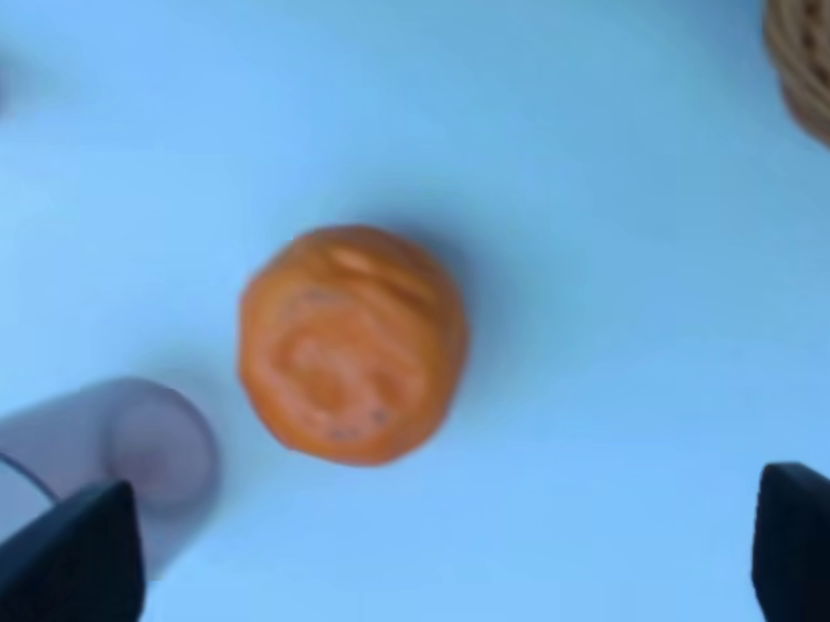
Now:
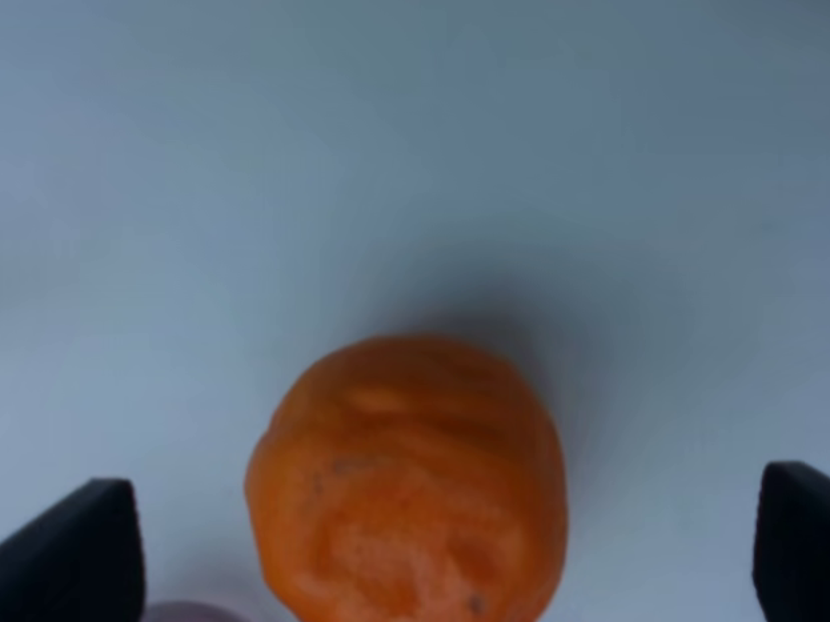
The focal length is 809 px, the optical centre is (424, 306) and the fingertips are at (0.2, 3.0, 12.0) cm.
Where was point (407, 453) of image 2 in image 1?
[363, 301]
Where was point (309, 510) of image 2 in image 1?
[283, 321]
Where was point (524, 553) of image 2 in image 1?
[422, 394]
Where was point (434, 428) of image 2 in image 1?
[387, 291]
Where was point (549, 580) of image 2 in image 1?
[434, 421]
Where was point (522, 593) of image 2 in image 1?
[413, 421]
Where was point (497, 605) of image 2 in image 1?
[394, 422]
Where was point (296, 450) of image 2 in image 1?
[285, 278]
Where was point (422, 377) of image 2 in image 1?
[388, 256]
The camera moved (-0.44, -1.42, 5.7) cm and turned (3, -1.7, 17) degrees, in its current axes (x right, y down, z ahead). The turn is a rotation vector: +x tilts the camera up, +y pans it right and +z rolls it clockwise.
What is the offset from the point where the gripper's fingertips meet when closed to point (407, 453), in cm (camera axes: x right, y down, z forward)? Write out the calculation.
Match in image 1: (363, 301)
Lens distortion: small
With the camera's turn undone = (363, 301) rotated by (-3, 1.7, -17) degrees = (394, 357)
Parallax in y = 357 - 453 = -96 px
Pixels from centre = 357 - 306 = 51 px
Depth = (focal length × move down - pixels from centre × move ahead) / parallax = (809 × (-1.42) - 51 × 5.7) / (-96) = (-1148.78 - 290.7) / (-96) = -1439.48 / (-96) = 15.0 cm
Right of the camera = (x - centre x) × depth / focal length = (407 - 424) × 15.0 / 809 = -0.3 cm
Down from the camera = (y - centre y) × depth / focal length = (453 - 306) × 15.0 / 809 = 2.7 cm
From the fingertips = (right, down, depth) - fingertips = (-0.3, 2.7, 15.0) - (0.2, 3.0, 12.0) = (-0.5, -0.3, 3.0) cm
Between the fingers? no
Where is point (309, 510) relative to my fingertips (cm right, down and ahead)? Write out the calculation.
Match in image 1: (283, 321)
Lens distortion: small
With the camera's turn undone = (283, 321) rotated by (-3, 1.7, -17) degrees = (324, 400)
Parallax in y = 400 - 510 = -110 px
Pixels from centre = 400 - 306 = 94 px
Depth = (focal length × move down - pixels from centre × move ahead) / parallax = (809 × (-1.42) - 94 × 5.7) / (-110) = (-1148.78 - 535.8) / (-110) = -1684.58 / (-110) = 15.3 cm
Right of the camera = (x - centre x) × depth / focal length = (309 - 424) × 15.3 / 809 = -2.2 cm
Down from the camera = (y - centre y) × depth / focal length = (510 - 306) × 15.3 / 809 = 3.9 cm
From the fingertips = (right, down, depth) - fingertips = (-2.2, 3.9, 15.3) - (0.2, 3.0, 12.0) = (-2.4, 0.9, 3.3) cm
Between the fingers? no
